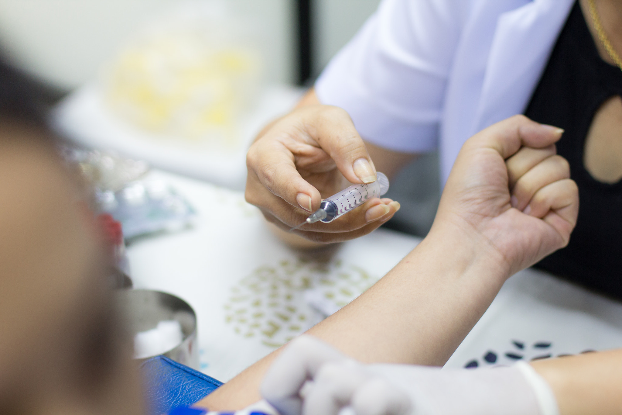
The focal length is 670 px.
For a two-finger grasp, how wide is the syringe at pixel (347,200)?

1.2 cm

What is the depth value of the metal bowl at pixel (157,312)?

41.5 cm

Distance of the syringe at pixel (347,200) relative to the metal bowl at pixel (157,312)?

13.7 cm

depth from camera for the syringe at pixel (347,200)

40.4 cm

